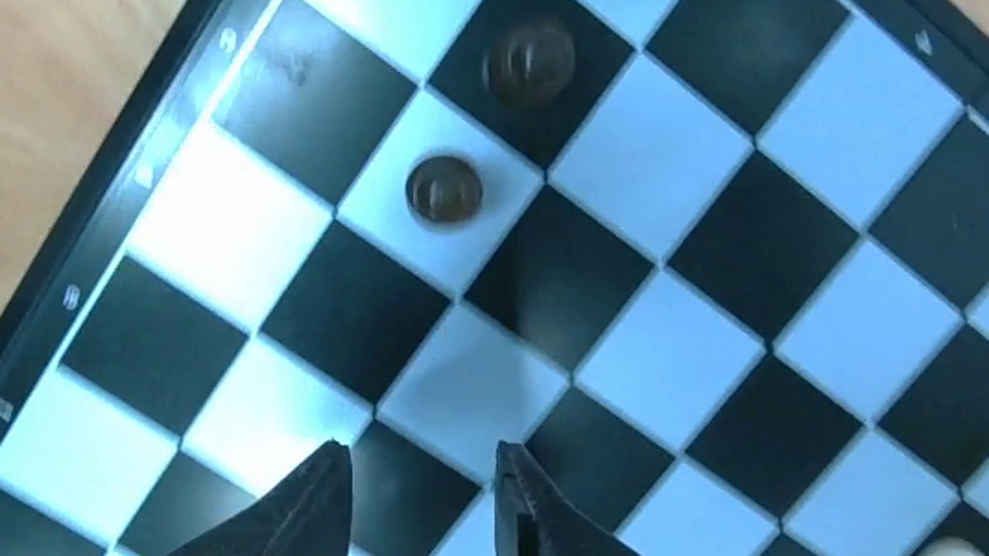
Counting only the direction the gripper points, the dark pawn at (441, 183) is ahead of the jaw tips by 4.7 cm.
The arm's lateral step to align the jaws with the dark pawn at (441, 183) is 0.3 cm to the right.
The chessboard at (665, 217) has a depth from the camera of 16.9 cm.
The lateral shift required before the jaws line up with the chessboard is 5.1 cm to the right.
